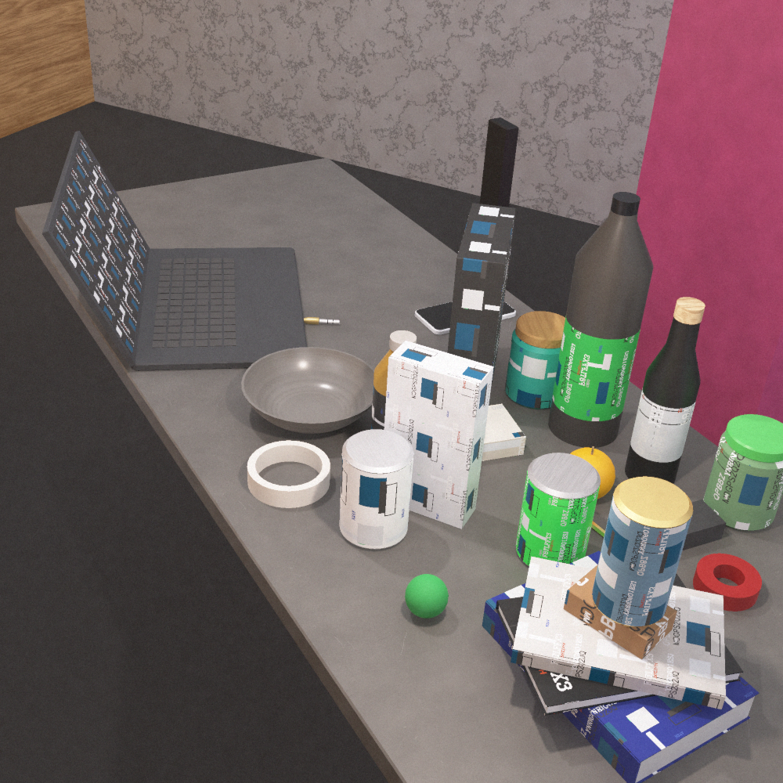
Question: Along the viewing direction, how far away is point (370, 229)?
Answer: 1.784 m.

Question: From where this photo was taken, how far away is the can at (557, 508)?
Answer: 1.049 m.

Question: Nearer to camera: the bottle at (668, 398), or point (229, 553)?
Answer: The bottle at (668, 398).

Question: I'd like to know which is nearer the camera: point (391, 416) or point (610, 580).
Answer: Point (610, 580).

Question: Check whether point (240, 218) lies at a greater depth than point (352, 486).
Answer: Yes.

